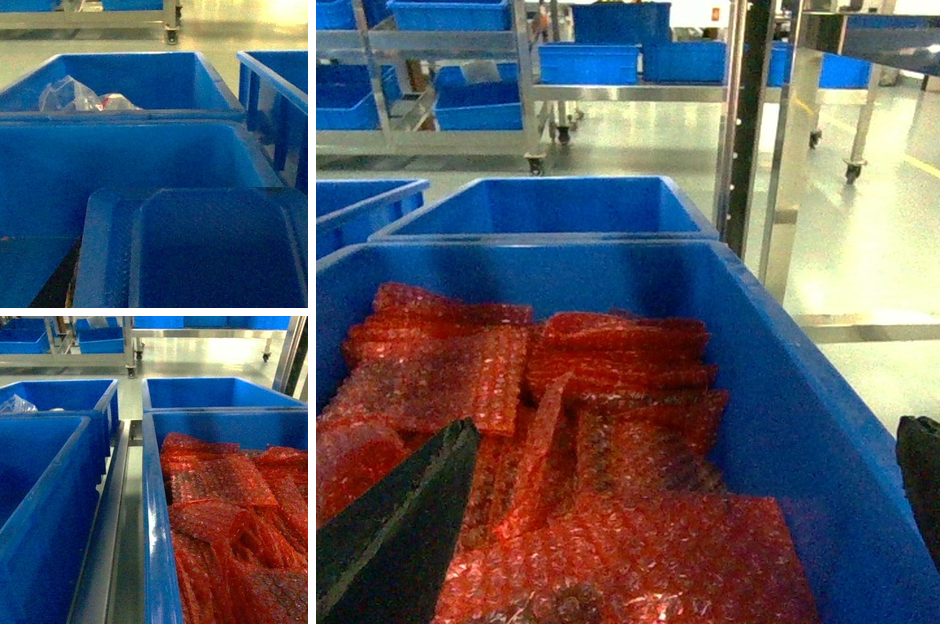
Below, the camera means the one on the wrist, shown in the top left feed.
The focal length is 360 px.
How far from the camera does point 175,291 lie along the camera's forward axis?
62 mm

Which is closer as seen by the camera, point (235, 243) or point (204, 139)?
point (235, 243)

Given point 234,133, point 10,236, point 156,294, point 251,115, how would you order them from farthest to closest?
point 251,115, point 10,236, point 234,133, point 156,294

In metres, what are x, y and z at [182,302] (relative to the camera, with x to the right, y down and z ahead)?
(0.005, 0.025, 0.061)

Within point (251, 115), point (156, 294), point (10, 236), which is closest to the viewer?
point (156, 294)

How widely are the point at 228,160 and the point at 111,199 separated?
0.33 metres

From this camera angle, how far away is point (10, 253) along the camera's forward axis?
0.44 m

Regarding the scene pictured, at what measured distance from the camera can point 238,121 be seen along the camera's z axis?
0.42m

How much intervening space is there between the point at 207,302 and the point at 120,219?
0.071 feet

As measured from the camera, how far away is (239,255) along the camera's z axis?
0.07m

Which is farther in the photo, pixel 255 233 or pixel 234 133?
pixel 234 133

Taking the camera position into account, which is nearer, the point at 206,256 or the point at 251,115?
the point at 206,256

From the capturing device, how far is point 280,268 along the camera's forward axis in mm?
65

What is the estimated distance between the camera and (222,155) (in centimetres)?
40.5

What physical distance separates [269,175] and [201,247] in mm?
237

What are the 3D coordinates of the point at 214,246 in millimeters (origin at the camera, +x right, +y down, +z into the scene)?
(11, 17, 67)

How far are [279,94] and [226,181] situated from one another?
251mm

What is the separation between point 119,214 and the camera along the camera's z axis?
2.75 inches

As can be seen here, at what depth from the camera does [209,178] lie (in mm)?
423

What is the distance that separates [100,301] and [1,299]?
37.3 cm

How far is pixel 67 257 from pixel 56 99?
636 mm

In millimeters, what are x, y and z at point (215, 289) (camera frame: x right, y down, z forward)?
(11, 24, 62)

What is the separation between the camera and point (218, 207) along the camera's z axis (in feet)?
0.23
